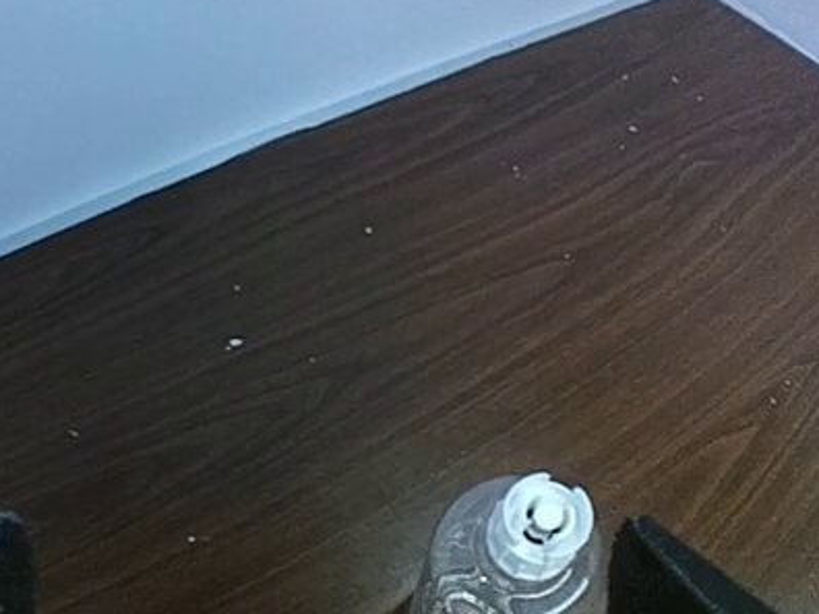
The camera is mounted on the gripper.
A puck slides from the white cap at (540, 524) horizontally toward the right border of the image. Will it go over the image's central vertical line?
no
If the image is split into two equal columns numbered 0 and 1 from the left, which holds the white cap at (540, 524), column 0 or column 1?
column 1
